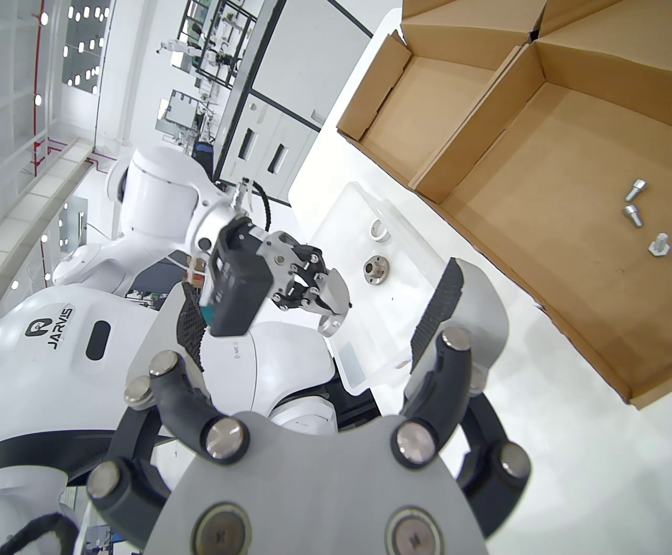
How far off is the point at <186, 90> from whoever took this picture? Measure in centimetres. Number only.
460.9
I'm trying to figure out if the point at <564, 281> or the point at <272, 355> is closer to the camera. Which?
point at <564, 281>
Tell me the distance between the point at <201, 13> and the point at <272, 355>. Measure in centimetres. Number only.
503.7
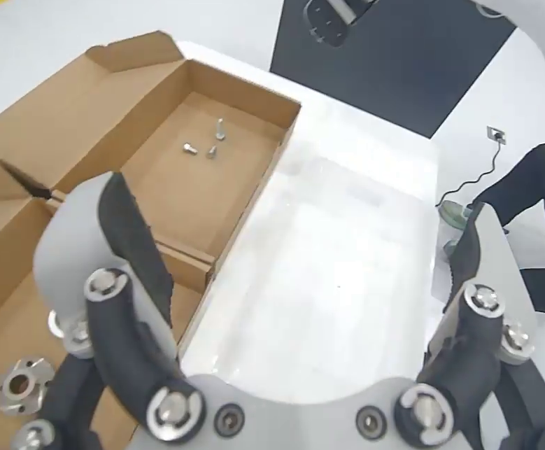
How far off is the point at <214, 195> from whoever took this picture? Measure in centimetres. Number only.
50.9
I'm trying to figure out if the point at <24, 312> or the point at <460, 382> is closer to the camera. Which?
point at <460, 382>
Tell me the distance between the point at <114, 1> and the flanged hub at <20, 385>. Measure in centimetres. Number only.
221.6
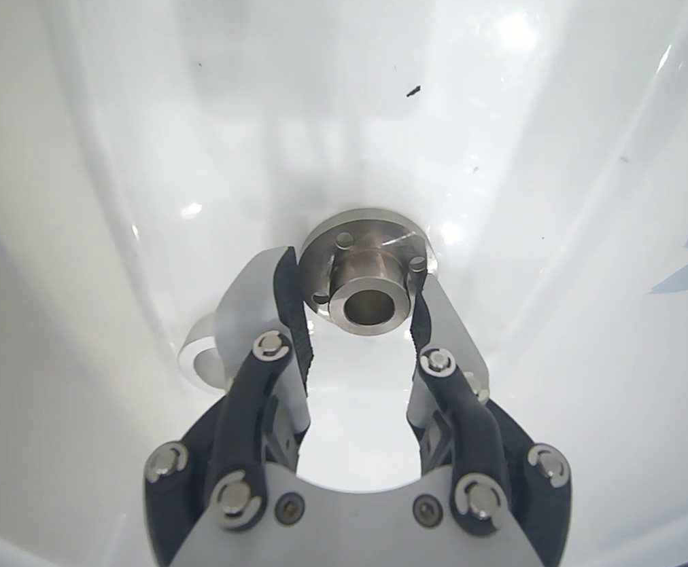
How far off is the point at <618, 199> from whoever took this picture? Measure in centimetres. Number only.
11.5
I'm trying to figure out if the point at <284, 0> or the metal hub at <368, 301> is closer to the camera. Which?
point at <284, 0>
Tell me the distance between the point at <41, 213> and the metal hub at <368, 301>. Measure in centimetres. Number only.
12.6
